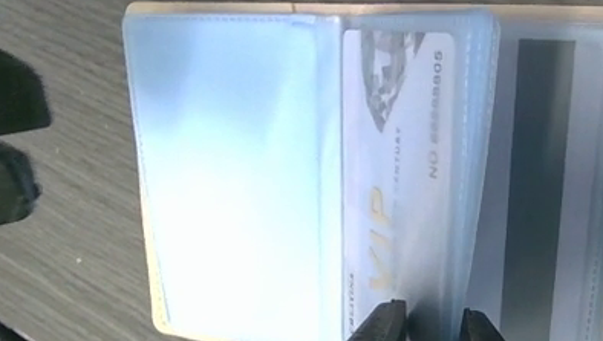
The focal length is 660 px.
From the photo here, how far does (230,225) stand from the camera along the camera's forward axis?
0.20m

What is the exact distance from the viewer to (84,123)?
0.24 m

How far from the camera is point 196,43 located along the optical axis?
0.652 ft

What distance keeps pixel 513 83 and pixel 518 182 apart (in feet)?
0.07

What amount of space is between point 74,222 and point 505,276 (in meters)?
0.16

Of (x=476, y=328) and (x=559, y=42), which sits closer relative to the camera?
(x=476, y=328)

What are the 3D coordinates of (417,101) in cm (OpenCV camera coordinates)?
(2.7, -1.6, 15.1)

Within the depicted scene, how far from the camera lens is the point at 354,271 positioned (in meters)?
0.17

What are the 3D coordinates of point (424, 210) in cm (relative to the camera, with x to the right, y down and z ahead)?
(2.8, 0.9, 14.7)

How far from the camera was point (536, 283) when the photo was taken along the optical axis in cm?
15.1

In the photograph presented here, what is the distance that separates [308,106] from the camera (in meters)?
0.18

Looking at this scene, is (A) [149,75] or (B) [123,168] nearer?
(A) [149,75]

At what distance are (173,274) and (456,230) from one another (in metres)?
0.11

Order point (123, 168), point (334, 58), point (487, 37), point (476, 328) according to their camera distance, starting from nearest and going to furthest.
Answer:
point (476, 328), point (487, 37), point (334, 58), point (123, 168)

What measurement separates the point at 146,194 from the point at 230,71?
0.05 meters

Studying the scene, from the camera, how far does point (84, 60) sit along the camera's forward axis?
0.776 feet

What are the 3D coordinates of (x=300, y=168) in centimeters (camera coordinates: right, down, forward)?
(0.1, 0.0, 18.5)

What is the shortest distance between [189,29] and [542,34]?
9.9 cm

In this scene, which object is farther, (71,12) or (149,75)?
(71,12)

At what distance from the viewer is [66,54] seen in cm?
24.1

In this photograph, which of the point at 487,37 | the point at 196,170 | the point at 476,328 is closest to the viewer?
the point at 476,328

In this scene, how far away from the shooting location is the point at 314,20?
7.00 inches

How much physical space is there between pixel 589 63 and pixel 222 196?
0.356 ft
